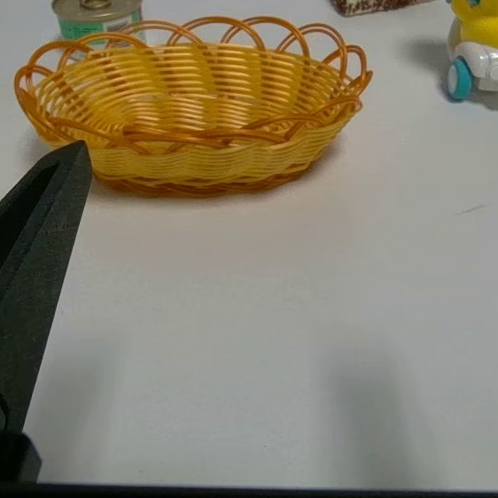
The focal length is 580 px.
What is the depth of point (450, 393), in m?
0.210
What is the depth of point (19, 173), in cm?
32.1
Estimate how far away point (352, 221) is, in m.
0.285
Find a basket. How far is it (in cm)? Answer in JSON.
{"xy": [271, 101], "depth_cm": 33.5}
